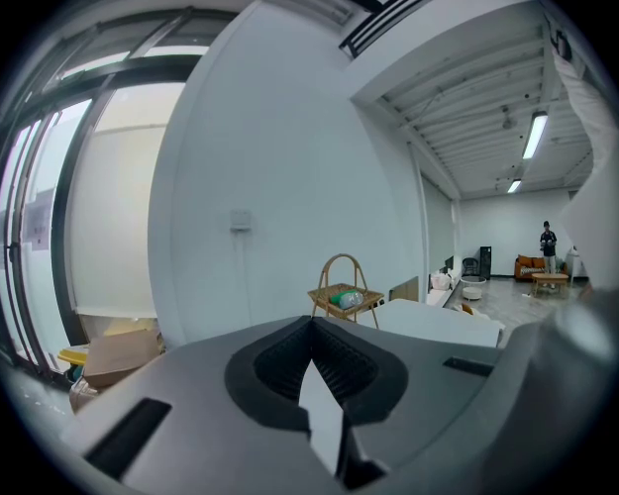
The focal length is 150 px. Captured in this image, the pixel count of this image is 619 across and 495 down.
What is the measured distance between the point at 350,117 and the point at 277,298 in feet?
4.636

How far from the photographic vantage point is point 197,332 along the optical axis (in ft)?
1.594

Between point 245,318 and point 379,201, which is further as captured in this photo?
point 379,201

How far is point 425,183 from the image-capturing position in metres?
2.094

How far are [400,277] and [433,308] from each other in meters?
0.652

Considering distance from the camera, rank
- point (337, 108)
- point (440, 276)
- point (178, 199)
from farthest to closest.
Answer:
point (440, 276) → point (337, 108) → point (178, 199)

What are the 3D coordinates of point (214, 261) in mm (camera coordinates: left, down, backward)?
(378, 59, -538)

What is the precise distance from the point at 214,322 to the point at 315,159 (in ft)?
3.133

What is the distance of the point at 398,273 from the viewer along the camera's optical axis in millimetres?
1221

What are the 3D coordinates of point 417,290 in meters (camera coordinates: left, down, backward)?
(-1.218, 0.496, -1.447)

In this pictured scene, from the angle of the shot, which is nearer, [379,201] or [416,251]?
[379,201]

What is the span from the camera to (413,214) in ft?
4.723

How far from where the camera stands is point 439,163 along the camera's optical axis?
78.18 inches

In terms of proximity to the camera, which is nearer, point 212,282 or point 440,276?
point 212,282

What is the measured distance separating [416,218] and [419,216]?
0.116 meters

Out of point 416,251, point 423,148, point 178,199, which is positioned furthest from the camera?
point 423,148

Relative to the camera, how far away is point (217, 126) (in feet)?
1.676

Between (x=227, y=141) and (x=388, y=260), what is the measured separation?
132.2 centimetres

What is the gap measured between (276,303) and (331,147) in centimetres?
97.0

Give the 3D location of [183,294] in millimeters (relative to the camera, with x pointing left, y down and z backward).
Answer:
(489, 186, -471)

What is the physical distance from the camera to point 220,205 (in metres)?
0.548

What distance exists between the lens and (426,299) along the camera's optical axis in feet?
5.195

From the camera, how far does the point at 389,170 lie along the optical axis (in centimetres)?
120.1
